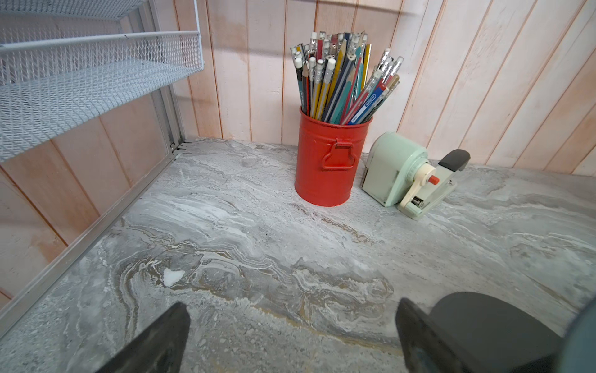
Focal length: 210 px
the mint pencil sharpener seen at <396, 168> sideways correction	135 mm right
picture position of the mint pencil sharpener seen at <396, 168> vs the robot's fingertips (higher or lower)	Higher
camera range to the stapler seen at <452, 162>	313 mm
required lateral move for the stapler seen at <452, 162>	Right
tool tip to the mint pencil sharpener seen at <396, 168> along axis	191 mm
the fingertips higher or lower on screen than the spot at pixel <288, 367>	Higher
